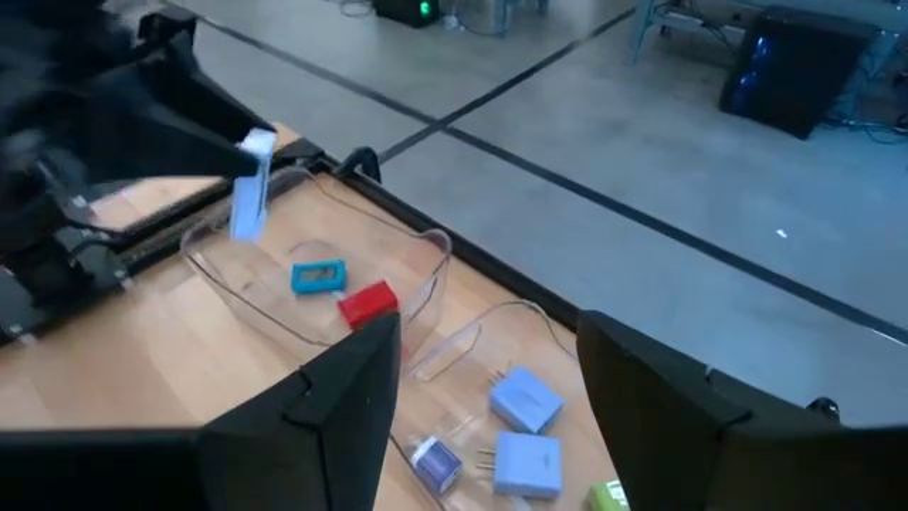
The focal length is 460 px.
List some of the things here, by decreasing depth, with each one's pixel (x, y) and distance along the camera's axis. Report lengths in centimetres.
1. black computer tower: [790, 66]; 226.2 cm
2. clear plastic bin: [311, 219]; 65.8 cm
3. red block: [376, 300]; 53.1 cm
4. clear plastic bin: [443, 396]; 46.9 cm

